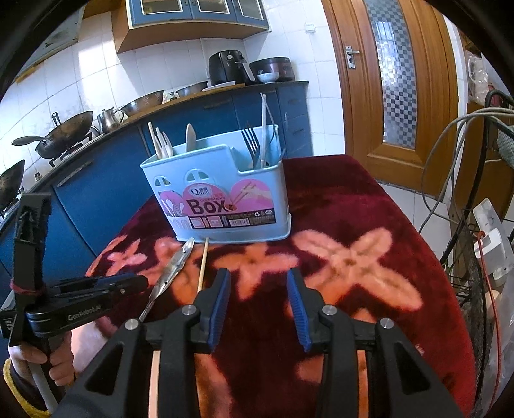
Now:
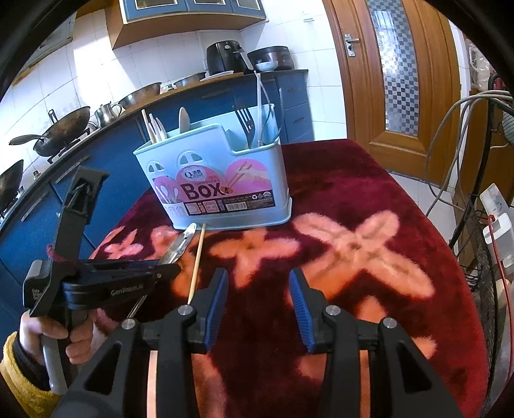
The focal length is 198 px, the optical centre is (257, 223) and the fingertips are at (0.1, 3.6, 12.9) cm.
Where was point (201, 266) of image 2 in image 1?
[206, 278]
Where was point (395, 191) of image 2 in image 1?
[390, 208]
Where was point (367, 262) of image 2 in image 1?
[361, 277]
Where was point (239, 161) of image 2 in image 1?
[244, 181]
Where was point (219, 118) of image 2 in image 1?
[225, 137]
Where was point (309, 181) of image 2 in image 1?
[309, 197]
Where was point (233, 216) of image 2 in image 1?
[236, 231]
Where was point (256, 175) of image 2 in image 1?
[259, 194]
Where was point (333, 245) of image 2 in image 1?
[330, 260]
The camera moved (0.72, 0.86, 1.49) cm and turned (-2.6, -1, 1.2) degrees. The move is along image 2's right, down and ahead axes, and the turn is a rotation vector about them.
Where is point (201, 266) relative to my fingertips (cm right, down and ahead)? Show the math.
Match in image 1: (206, 278)
Lens distortion: small
With the camera's turn undone = (206, 278) rotated by (2.6, 1, -1.2) degrees = (211, 269)
Parallax in x = 211 - 201 = 10 px
Pixels from centre = 211 - 257 = -46 px
Depth = (focal length * move right - pixels from centre * move ahead) / parallax = (198 * 0.72 - (-46) * 1.49) / 10 = (142.56 - (-68.54)) / 10 = 211.1 / 10 = 21.1 cm
Right of the camera: about -6.3 cm
Down from the camera: about 4.8 cm
Offset = (right, down, depth) - fingertips = (-6.3, 4.8, 21.1) - (0.1, 3.6, 12.9) = (-6.4, 1.2, 8.2) cm
Between the fingers? no
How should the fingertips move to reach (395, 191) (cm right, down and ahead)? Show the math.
Match in image 1: (390, 208)
Lens distortion: too large to triangulate
Estimated depth: about 24.7 cm
Right of the camera: about 21.2 cm
Down from the camera: about -4.9 cm
Offset = (right, down, depth) - fingertips = (21.2, -4.9, 24.7) - (0.1, 3.6, 12.9) = (21.1, -8.5, 11.8) cm
Between the fingers? no
